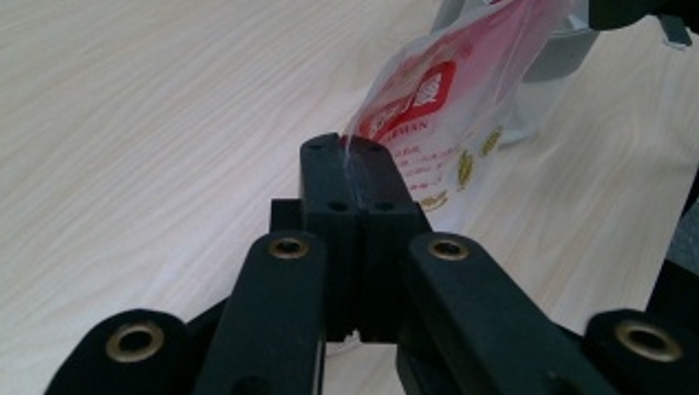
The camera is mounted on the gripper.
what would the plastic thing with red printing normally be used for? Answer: It's a plastic bag, normally used for packaging or holding items.
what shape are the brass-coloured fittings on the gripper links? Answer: They're round rings.
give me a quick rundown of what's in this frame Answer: A black two-finger gripper is in the foreground, with its closed tips at a translucent plastic bag printed in red. Behind the bag is a greyish container, and everything is over a pale wood-grain surface. Part of another black object shows in the top right corner.
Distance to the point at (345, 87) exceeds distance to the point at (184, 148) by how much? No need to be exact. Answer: 6 cm
